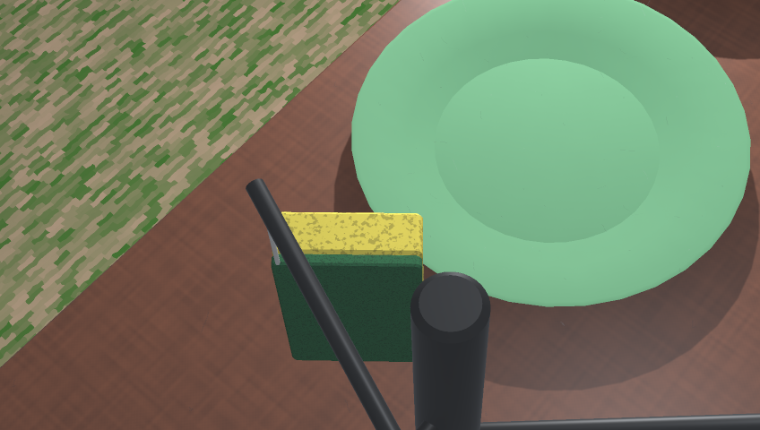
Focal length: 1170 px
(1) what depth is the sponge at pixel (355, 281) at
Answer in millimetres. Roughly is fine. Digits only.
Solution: 550
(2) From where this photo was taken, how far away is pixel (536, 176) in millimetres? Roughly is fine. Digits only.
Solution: 764
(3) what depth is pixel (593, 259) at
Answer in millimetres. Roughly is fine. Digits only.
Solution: 724
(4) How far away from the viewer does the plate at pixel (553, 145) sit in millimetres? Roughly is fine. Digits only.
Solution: 776
